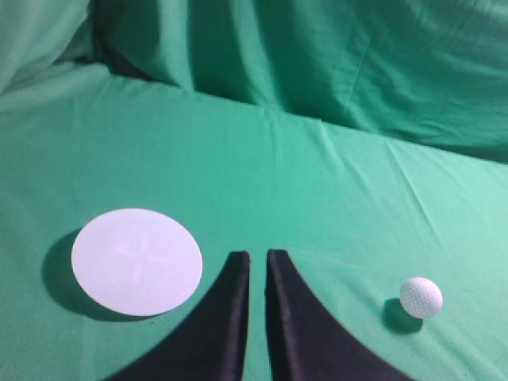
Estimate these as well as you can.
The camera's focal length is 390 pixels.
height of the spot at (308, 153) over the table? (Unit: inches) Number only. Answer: 0.0
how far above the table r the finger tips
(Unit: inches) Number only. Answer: 8.1
